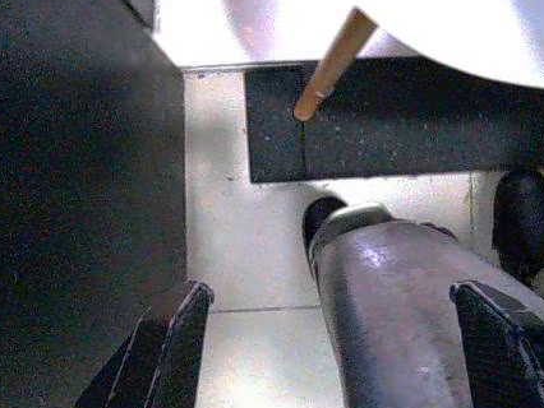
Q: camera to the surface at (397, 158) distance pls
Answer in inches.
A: 24.0in
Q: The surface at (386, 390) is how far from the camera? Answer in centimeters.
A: 12.7cm
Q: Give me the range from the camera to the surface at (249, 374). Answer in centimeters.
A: 63.1cm
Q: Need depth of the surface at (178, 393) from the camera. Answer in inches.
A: 3.4in
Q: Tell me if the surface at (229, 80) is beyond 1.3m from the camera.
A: no
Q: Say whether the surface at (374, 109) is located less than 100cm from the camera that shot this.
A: yes
